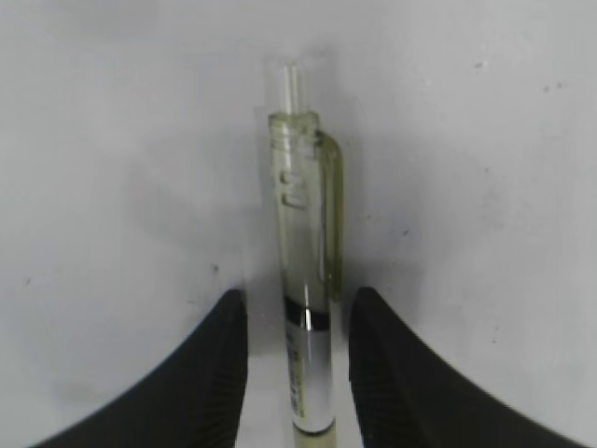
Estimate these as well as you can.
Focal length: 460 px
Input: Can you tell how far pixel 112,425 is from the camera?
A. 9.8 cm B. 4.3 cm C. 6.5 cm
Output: C
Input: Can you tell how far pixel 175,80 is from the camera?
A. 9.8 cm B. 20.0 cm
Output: A
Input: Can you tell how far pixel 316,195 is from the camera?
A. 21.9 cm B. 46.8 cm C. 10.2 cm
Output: C
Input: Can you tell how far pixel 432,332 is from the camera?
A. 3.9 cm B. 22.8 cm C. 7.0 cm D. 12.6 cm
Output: D
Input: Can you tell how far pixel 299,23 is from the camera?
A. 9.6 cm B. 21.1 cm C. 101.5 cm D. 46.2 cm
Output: A
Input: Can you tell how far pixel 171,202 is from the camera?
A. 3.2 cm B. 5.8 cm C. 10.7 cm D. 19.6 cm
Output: C
